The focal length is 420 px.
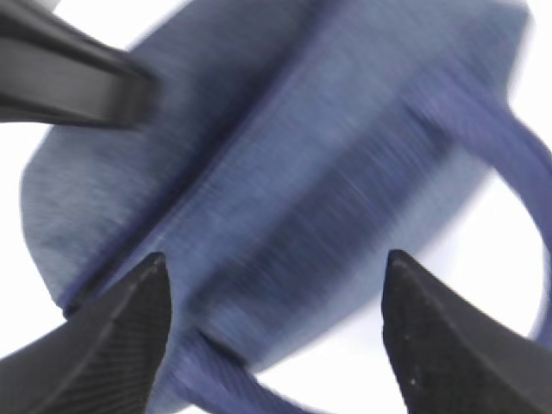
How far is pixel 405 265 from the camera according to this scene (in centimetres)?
10.6

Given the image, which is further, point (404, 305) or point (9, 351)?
point (9, 351)

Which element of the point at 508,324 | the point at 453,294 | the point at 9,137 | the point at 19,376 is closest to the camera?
the point at 19,376

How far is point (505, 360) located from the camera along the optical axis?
0.069 metres

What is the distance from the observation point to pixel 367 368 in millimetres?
296

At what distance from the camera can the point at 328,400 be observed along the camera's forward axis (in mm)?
291

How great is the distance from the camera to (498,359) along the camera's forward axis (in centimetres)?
7.0

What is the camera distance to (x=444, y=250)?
0.332 m

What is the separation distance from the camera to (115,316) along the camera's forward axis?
85 millimetres

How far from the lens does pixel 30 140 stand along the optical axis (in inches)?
19.56

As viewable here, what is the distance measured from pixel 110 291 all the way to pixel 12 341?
0.343 meters

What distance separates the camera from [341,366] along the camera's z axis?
300mm

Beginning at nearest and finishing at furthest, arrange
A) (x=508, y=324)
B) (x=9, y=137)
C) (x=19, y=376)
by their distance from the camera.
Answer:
(x=19, y=376) < (x=508, y=324) < (x=9, y=137)

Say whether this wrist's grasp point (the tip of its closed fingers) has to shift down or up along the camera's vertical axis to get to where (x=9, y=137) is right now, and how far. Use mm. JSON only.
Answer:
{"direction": "up", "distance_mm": 89}

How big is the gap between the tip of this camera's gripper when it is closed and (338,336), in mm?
212

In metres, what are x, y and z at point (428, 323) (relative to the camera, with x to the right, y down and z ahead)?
(0.032, 0.028, 0.091)

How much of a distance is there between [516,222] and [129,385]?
0.327 metres

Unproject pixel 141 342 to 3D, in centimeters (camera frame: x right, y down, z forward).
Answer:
(-3.2, 3.5, 9.9)

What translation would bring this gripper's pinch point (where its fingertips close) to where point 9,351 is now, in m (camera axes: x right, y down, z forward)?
(-0.221, 0.107, 0.230)

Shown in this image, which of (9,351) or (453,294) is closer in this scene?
(453,294)

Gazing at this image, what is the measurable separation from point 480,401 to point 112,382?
0.219ft

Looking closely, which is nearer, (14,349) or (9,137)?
(14,349)

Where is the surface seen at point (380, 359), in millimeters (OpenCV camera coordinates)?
(72, 118, 298)

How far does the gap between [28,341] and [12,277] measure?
7.2cm

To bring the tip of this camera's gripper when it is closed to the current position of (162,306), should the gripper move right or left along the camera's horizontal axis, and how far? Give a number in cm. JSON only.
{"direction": "left", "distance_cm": 3.0}

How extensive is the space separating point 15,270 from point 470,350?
1.408 ft

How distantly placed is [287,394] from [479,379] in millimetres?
255
